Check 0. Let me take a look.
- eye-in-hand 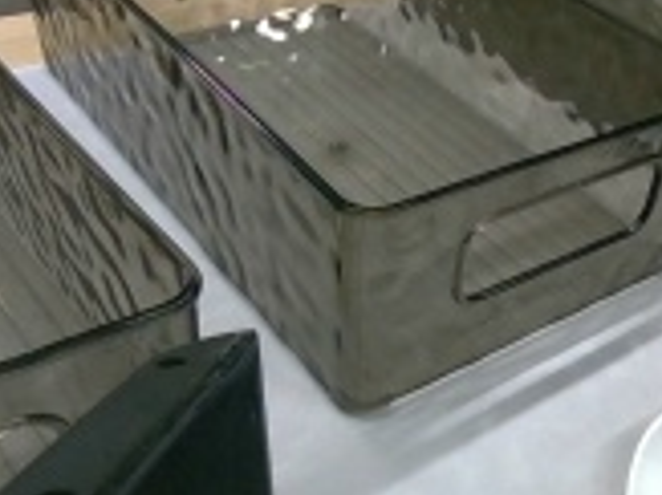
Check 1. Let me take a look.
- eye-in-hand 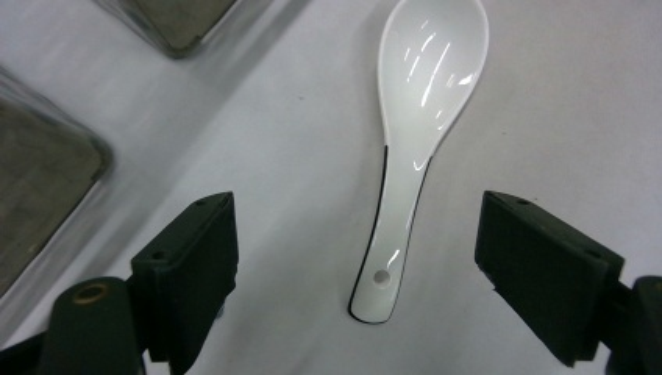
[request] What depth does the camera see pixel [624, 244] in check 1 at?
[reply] 14.5 centimetres
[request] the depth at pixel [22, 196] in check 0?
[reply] 30.4 centimetres
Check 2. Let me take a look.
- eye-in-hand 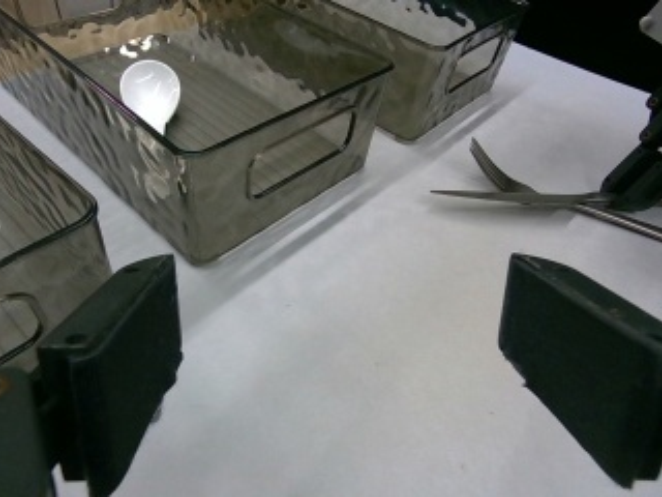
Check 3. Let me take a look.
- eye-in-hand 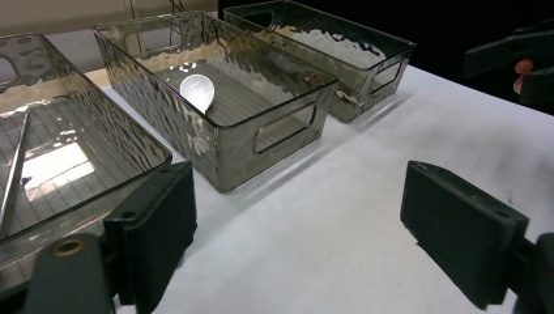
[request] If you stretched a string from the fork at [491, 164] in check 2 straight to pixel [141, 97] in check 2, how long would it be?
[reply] 25.5 centimetres
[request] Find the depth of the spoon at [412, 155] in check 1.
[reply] 13.8 centimetres
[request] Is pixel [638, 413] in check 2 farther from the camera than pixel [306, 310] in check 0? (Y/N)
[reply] N
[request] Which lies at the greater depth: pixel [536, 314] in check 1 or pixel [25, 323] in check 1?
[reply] Pixel [25, 323] in check 1
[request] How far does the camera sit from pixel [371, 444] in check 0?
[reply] 26.0 centimetres
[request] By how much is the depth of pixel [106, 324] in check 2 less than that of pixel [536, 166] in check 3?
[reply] 28.0 centimetres
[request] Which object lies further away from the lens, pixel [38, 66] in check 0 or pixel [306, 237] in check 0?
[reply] Pixel [38, 66] in check 0
